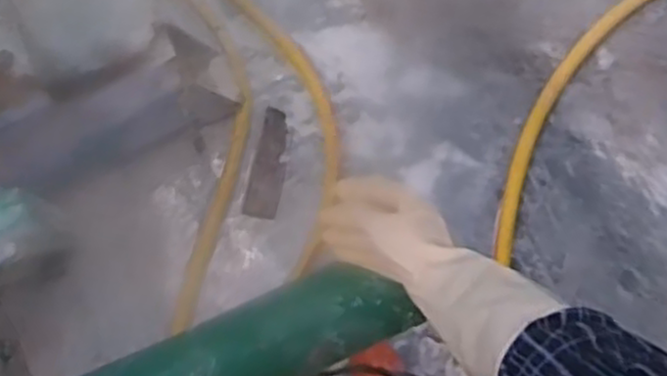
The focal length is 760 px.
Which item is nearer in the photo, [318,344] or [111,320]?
[318,344]

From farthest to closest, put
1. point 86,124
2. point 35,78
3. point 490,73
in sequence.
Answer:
point 490,73 → point 86,124 → point 35,78

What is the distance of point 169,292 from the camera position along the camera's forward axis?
135.0cm

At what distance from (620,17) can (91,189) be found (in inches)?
40.11

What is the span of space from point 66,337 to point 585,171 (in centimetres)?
95.6

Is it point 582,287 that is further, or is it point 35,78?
point 582,287

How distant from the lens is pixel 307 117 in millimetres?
1385

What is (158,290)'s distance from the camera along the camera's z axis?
53.14 inches

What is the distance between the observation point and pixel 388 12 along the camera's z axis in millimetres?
1442

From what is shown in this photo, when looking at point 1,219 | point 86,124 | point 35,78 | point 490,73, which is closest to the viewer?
point 1,219

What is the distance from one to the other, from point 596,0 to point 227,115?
771mm

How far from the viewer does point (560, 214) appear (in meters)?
1.331

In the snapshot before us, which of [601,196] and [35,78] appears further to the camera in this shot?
[601,196]

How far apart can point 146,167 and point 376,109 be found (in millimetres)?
434

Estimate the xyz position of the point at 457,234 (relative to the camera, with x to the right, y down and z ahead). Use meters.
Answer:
(0.208, 0.078, 1.314)

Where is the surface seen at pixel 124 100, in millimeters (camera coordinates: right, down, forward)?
(-314, -132, 1119)

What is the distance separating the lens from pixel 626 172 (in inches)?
54.72

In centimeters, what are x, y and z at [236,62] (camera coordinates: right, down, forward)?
(-17.4, -22.5, 134.0)

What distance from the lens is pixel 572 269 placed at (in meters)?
1.307

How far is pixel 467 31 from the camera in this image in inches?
51.86

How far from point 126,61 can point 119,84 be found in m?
0.038

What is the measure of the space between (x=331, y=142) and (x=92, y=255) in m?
0.482

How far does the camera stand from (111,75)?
1.075 m
